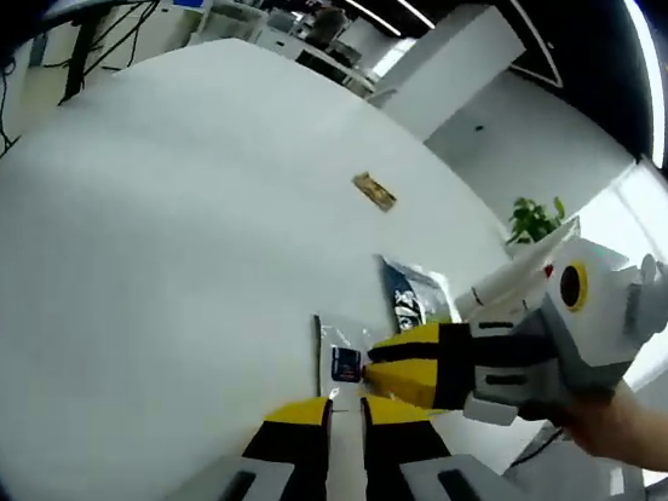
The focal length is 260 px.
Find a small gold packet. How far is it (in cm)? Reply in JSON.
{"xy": [373, 191], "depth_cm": 32.6}
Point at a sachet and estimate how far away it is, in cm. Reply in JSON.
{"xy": [337, 360], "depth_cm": 15.4}
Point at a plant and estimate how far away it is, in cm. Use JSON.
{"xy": [535, 218], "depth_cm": 82.5}
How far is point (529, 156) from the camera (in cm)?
207.8
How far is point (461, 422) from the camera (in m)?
0.19
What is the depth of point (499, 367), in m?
0.12
